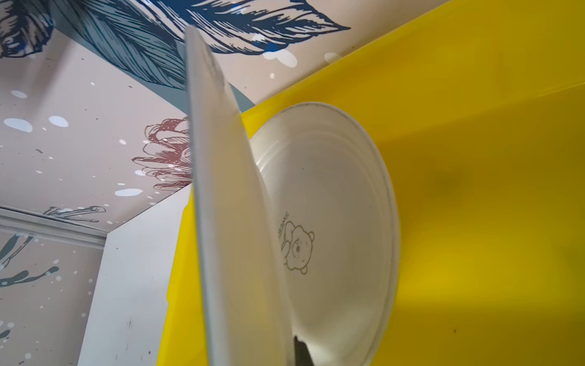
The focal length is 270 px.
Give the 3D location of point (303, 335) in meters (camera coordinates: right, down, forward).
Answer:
(0.007, 0.096, 0.179)

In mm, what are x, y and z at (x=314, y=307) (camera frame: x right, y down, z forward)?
(14, 77, 177)

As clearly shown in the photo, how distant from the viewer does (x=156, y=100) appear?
1.173 ft

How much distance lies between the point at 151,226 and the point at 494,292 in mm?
548

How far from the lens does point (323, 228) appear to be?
7.19 inches

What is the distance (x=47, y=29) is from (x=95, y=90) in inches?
2.98

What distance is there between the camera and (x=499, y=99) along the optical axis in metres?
0.205

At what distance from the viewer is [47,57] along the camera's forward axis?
30.1 centimetres

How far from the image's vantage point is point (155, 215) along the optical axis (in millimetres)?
537

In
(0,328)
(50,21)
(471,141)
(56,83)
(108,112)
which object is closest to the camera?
(471,141)

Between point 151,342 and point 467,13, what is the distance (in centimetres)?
51.4

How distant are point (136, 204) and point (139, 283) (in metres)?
0.177

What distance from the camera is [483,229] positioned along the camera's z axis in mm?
192

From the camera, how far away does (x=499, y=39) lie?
0.549ft

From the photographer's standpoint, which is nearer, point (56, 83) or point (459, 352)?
point (459, 352)

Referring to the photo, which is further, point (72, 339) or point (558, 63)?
point (72, 339)

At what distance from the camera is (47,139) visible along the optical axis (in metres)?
0.410
